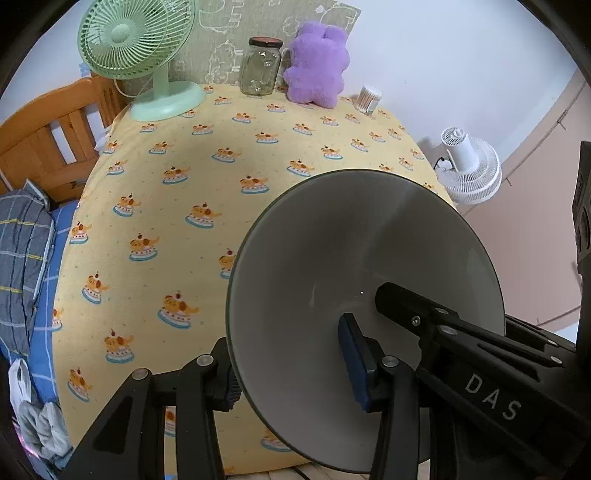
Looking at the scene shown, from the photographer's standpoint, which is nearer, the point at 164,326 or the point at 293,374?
the point at 293,374

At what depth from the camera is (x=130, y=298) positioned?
19.2 cm

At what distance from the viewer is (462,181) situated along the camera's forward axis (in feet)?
1.971

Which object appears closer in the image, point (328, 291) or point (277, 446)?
point (328, 291)

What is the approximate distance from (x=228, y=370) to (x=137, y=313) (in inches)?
7.16

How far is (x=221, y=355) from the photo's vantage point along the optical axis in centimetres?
8.2

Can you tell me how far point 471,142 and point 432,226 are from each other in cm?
85.0

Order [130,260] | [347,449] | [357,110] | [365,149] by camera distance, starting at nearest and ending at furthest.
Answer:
1. [347,449]
2. [130,260]
3. [365,149]
4. [357,110]

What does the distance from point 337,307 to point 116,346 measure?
225 mm

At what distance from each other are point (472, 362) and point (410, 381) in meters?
0.024

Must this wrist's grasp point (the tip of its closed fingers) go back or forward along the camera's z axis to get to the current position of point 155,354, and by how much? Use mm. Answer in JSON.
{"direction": "forward", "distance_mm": 48}

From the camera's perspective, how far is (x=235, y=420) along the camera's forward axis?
171 millimetres

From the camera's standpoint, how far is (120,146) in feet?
0.872

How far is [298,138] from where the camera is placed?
0.364 m

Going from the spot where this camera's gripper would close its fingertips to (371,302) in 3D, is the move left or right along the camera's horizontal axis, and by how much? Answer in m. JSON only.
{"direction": "right", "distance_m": 0.043}

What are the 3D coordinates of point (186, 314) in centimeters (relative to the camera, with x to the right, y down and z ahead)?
(-11.2, 5.7, 20.5)

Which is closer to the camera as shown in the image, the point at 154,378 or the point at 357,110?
the point at 154,378

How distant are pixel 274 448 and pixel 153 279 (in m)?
0.215

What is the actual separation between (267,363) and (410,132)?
2.883ft

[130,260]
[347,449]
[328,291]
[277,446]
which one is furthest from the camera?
[130,260]

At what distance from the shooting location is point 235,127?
1.118 feet

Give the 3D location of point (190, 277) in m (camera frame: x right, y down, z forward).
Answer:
(-0.114, 0.020, 0.222)

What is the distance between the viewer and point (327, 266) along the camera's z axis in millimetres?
116

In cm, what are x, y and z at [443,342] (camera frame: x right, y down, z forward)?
(4.8, 2.8, 6.0)

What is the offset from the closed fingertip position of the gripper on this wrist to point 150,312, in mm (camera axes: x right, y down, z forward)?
(-152, 22, 63)

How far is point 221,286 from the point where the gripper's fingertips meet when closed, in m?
0.125

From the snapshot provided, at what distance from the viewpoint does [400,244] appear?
0.384ft
